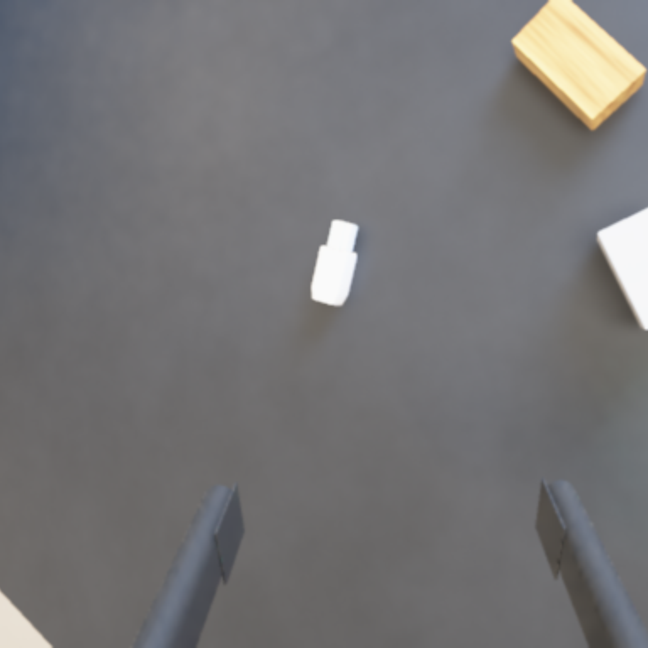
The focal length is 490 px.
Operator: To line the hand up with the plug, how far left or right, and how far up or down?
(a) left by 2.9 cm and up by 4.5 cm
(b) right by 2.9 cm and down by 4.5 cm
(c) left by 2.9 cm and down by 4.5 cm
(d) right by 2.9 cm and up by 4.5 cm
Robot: (a) left by 2.9 cm and up by 4.5 cm
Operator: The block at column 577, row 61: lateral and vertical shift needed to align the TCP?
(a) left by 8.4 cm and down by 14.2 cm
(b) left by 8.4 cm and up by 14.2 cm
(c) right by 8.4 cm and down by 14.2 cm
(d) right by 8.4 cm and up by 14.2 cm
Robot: (d) right by 8.4 cm and up by 14.2 cm
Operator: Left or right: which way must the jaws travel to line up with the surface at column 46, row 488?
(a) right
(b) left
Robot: (b) left
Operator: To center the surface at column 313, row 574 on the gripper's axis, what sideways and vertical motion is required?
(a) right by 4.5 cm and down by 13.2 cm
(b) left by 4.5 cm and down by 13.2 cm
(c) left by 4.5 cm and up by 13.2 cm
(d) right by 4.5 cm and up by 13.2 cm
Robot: (b) left by 4.5 cm and down by 13.2 cm
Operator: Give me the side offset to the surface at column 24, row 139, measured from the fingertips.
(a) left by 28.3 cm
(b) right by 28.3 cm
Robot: (a) left by 28.3 cm
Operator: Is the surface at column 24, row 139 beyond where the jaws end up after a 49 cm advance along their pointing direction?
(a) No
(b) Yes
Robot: (a) No
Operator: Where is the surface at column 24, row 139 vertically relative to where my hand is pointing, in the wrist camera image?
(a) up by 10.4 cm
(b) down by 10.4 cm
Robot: (a) up by 10.4 cm
